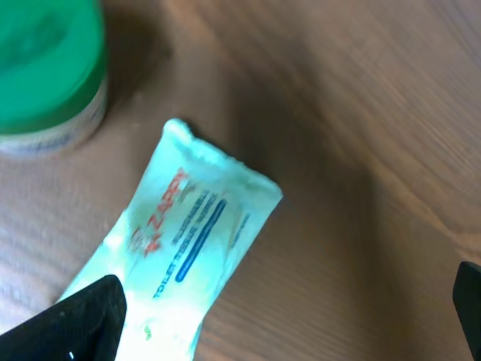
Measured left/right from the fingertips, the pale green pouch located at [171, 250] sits 2.3 in to the left.
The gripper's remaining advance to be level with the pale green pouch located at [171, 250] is 2.6 in.
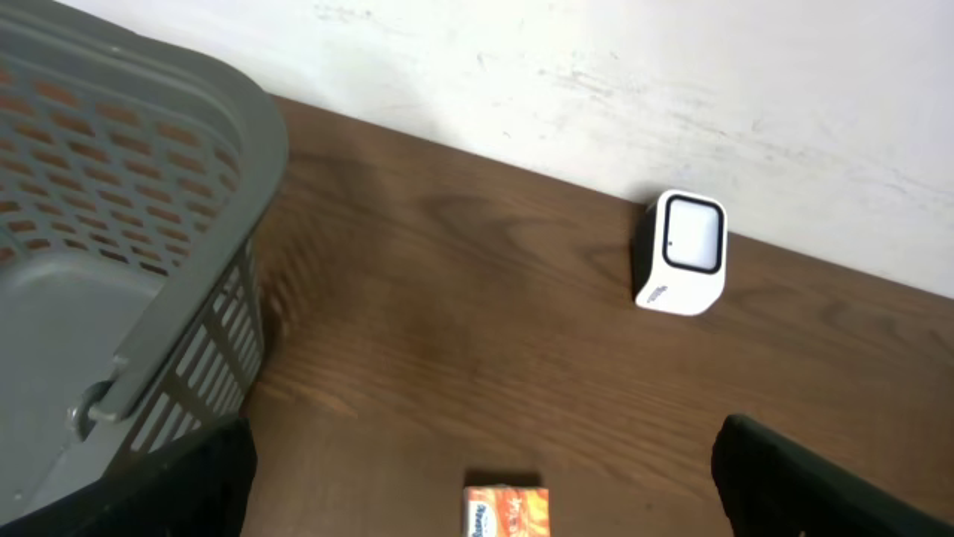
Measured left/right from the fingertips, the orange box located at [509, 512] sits 1.0 in to the right.
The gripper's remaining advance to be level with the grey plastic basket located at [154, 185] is 10.4 in.
